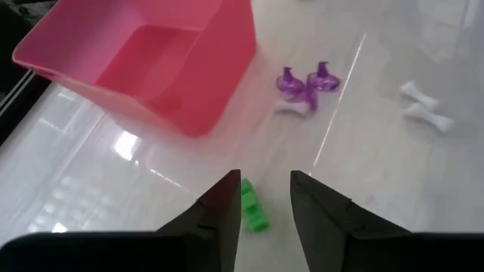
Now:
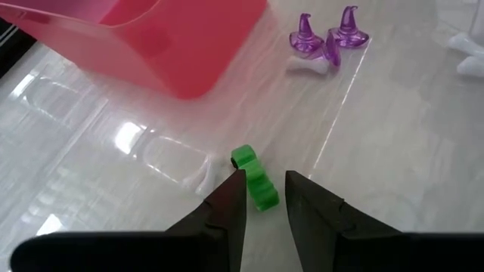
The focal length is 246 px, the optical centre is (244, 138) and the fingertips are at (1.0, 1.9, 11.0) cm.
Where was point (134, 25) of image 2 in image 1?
[155, 98]
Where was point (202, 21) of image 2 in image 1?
[205, 80]
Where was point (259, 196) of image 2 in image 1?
[253, 223]
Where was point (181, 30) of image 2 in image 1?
[190, 92]
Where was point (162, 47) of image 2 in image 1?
[176, 107]
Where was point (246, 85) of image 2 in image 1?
[243, 123]
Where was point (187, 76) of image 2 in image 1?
[193, 122]
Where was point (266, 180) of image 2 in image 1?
[259, 209]
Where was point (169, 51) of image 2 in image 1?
[180, 108]
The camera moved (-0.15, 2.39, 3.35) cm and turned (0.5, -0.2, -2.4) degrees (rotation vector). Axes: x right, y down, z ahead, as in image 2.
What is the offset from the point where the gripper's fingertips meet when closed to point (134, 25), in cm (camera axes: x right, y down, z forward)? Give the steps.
Same point in image 1: (155, 98)
Lens distortion: small
With the camera's turn undone = (155, 98) rotated by (-0.5, 0.2, 2.4) degrees = (158, 97)
Parallax in y = 97 − 25 = 72 px
Pixels from centre = 97 − 138 = -41 px
Depth = (focal length × move down − pixels from centre × move ahead) ÷ parallax = (246 × 2.39 − (-41) × 3.35) ÷ 72 = (587.94 − (-137.35)) ÷ 72 = 725.29 ÷ 72 = 10.1 cm
Right of the camera = (x − centre x) × depth ÷ focal length = (134 − 244) × 10.1 ÷ 246 = -4.5 cm
Down from the camera = (y − centre y) × depth ÷ focal length = (25 − 138) × 10.1 ÷ 246 = -4.6 cm
Offset = (right, down, depth) − fingertips = (-4.5, -4.6, 10.1) − (1.0, 1.9, 11.0) = (-5.5, -6.5, -0.9) cm
Would the fingertips close on that exact spot? no
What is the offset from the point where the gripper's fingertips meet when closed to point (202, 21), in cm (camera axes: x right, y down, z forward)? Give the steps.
Same point in image 1: (205, 80)
Lens distortion: small
With the camera's turn undone = (205, 80) rotated by (-0.5, 0.2, 2.4) degrees = (208, 81)
Parallax in y = 81 − 21 = 60 px
Pixels from centre = 81 − 138 = -57 px
Depth = (focal length × move down − pixels from centre × move ahead) ÷ parallax = (246 × 2.39 − (-57) × 3.35) ÷ 60 = (587.94 − (-190.95)) ÷ 60 = 778.89 ÷ 60 = 13.0 cm
Right of the camera = (x − centre x) × depth ÷ focal length = (202 − 244) × 13.0 ÷ 246 = -2.2 cm
Down from the camera = (y − centre y) × depth ÷ focal length = (21 − 138) × 13.0 ÷ 246 = -6.2 cm
Offset = (right, down, depth) − fingertips = (-2.2, -6.2, 13.0) − (1.0, 1.9, 11.0) = (-3.2, -8.1, 2.0) cm
Would the fingertips close on that exact spot? no
